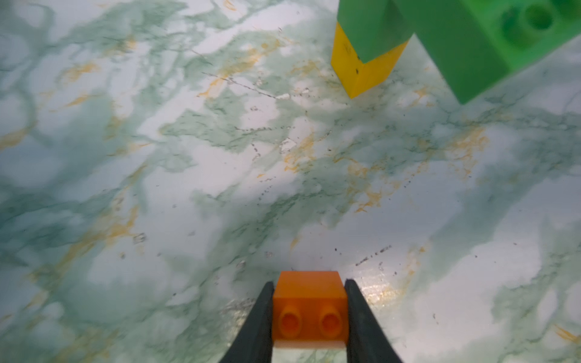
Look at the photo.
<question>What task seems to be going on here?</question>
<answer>Building with toy bricks</answer>
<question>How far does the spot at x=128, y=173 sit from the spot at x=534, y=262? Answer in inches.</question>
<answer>11.6</answer>
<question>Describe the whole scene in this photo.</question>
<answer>A dark two-fingered gripper at the bottom edge holds an orange toy brick over a white surface with green and gold marbled veining. Near the top right, green bricks are joined with a yellow one.</answer>
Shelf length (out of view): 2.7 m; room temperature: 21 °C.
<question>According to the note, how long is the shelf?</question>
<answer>2.7 m</answer>
